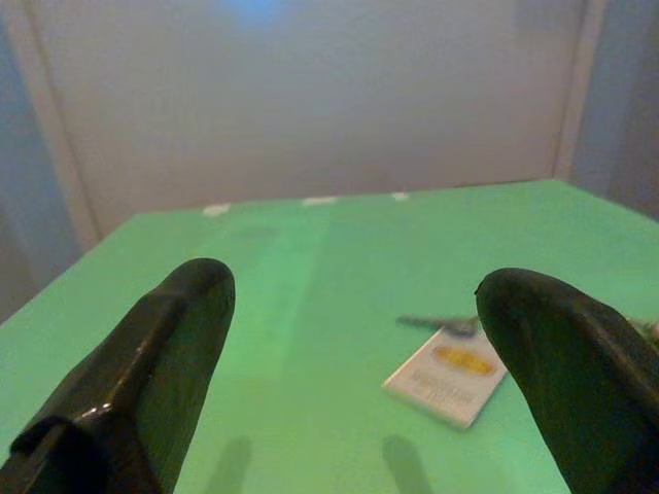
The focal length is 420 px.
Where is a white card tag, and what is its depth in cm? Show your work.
Pixel: (451, 376)
Opposite edges: (419, 349), (488, 397)
Apparent span = √((488 − 419)² + (397 − 349)²) = 84 px
Physical span ≈ 5.0 cm
Distance from the camera = focal length × physical span ÷ apparent span = 420 × 5.0 ÷ 84 = 25.0 cm
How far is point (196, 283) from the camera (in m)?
0.084
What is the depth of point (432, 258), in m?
0.394
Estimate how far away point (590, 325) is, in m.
0.068
